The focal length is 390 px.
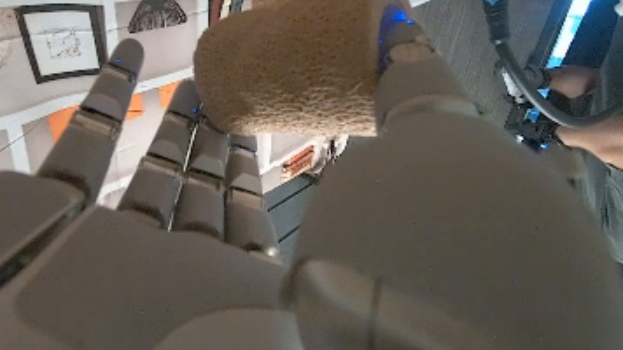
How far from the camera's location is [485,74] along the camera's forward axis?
6.152ft

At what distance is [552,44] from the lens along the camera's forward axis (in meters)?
1.729

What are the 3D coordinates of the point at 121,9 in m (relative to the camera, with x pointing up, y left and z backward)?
(0.230, 0.285, -0.527)

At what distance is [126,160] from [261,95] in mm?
608

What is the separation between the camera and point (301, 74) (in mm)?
116

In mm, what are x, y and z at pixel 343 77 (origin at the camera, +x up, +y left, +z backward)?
(26, -8, -112)

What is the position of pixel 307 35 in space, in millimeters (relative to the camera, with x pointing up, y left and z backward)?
(38, 2, -114)

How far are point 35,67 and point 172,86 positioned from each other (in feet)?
0.775

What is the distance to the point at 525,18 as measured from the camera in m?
1.743

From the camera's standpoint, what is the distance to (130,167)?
2.148ft

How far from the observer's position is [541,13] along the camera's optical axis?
1710 millimetres

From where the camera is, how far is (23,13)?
1.398 feet

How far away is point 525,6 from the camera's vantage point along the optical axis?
172.8cm

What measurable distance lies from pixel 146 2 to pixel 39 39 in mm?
169

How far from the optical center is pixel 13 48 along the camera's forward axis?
42.8 cm

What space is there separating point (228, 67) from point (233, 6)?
650mm
